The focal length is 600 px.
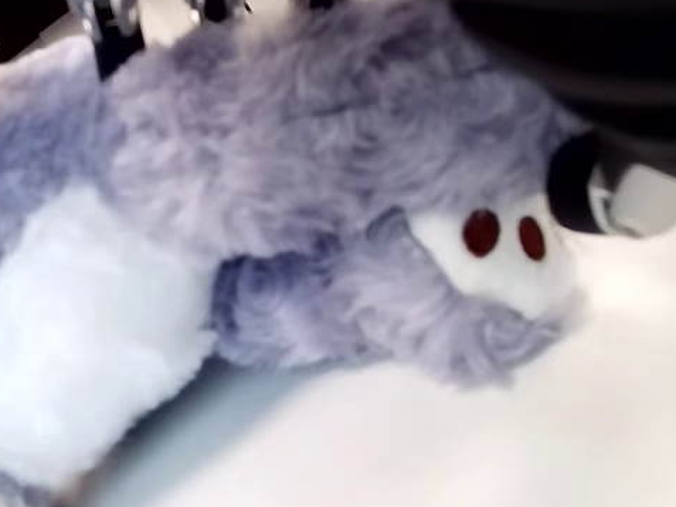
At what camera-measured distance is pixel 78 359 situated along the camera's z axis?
12.4 cm

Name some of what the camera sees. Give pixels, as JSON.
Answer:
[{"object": "doll", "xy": [271, 206]}]

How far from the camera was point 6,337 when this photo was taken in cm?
12.1

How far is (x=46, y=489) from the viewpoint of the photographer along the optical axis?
0.138 m

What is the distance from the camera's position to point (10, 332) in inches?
4.74

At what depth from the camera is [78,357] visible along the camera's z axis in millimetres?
124
